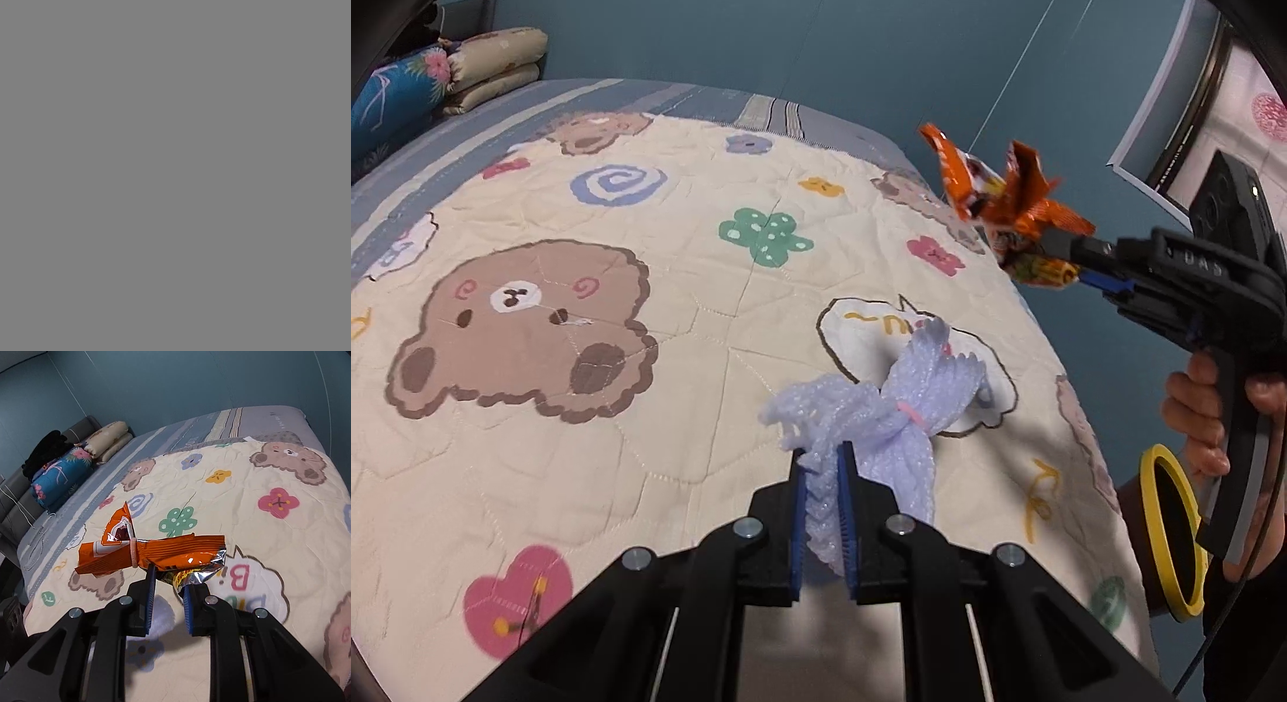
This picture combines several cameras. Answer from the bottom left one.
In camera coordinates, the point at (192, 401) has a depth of 1.190 m.
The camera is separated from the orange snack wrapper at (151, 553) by 0.122 m.
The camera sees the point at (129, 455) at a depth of 1.216 m.
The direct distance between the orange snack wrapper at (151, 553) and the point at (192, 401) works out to 1.583 m.
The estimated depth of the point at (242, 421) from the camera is 0.769 m.
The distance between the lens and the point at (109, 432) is 1.460 m.
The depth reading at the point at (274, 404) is 0.868 m.
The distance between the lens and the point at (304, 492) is 0.260 m.
